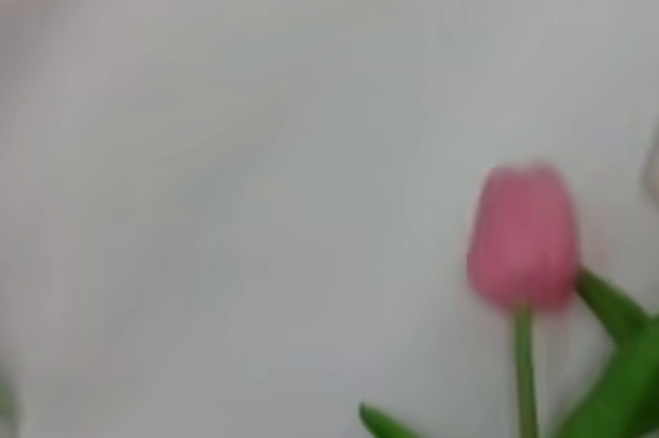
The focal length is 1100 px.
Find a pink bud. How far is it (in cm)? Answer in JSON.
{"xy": [522, 260], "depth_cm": 31.2}
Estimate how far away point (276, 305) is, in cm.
36.7
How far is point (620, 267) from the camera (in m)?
0.33
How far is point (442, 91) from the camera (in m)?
0.39
